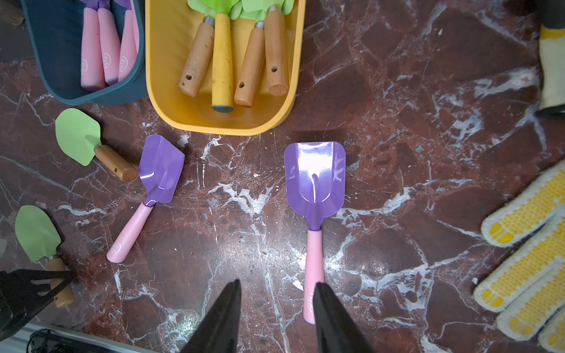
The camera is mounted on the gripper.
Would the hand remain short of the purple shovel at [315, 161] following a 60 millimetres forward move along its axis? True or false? true
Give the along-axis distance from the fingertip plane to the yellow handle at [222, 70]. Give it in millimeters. about 194 millimetres
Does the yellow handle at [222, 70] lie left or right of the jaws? left
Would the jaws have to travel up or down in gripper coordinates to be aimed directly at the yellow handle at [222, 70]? up
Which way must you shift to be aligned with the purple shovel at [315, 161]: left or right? right
